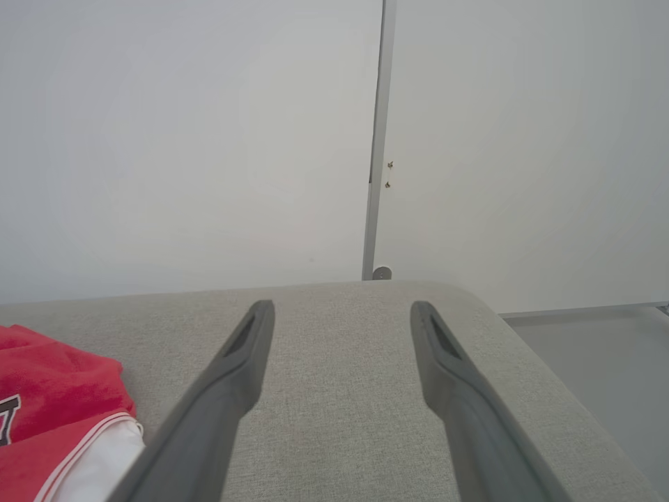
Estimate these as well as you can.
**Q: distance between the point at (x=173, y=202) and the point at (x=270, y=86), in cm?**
roughly 23.9 cm

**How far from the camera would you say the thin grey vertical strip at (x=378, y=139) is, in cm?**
roughly 56.9 cm

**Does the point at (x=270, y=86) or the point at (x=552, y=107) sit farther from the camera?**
the point at (x=552, y=107)

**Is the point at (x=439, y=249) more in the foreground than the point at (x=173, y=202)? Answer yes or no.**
no

